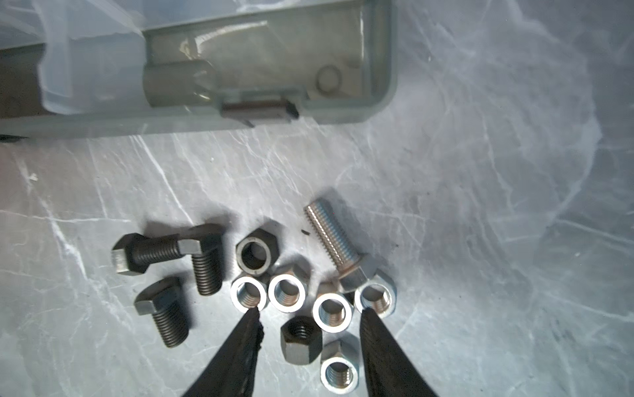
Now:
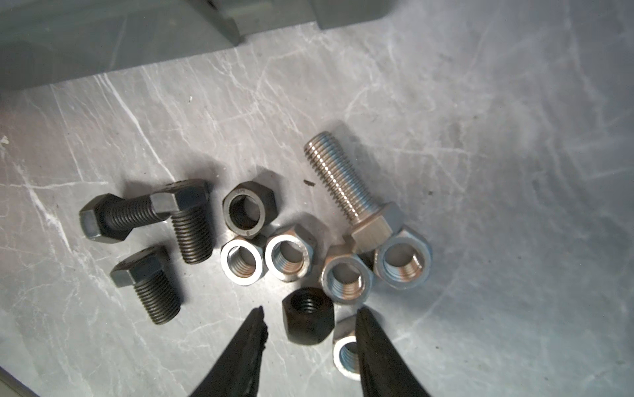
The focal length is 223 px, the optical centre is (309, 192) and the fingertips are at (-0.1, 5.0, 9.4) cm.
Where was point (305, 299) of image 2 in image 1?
[299, 326]
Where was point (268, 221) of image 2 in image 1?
[272, 263]
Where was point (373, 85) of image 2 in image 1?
[356, 164]
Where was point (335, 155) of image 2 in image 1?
[327, 217]
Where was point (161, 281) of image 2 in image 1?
[175, 309]
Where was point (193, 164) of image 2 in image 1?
[210, 211]
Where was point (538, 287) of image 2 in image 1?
[473, 319]
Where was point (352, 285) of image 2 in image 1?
[337, 315]
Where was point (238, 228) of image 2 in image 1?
[248, 268]
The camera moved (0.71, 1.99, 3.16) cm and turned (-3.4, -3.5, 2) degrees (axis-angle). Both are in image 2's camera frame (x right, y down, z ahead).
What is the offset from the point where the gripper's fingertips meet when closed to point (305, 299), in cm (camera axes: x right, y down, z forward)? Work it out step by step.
Match in image 1: (299, 326)
Lens distortion: small
With the camera's turn undone = (299, 326) rotated by (3.4, 3.5, -2) degrees = (317, 309)
Shift in x = 317 - 305 = 12 px
Pixels from centre = 317 - 309 = 8 px
Depth = (focal length × move right - pixels from centre × move ahead) / shift = (223 × 0.71 - 8 × 3.16) / 12 = (158.33 - 25.28) / 12 = 133.05 / 12 = 11.1 cm
Right of the camera ≈ -0.2 cm
Down from the camera ≈ 5.0 cm
From the fingertips = (right, down, depth) - fingertips = (-0.2, 5.0, 11.1) - (-0.1, 5.0, 9.4) = (-0.1, 0.0, 1.7) cm
Between the fingers? no
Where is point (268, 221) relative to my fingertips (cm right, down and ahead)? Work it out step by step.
Match in image 1: (272, 263)
Lens distortion: small, but non-square pixels can throw off triangulation
Depth ≈ 10.8 cm
Right of the camera = (x - centre x) × depth / focal length = (268 - 309) × 10.8 / 223 = -2.0 cm
Down from the camera = (y - centre y) × depth / focal length = (221 - 192) × 10.8 / 223 = 1.4 cm
From the fingertips = (right, down, depth) - fingertips = (-2.0, 1.4, 10.8) - (-0.1, 5.0, 9.4) = (-1.9, -3.6, 1.4) cm
Between the fingers? no
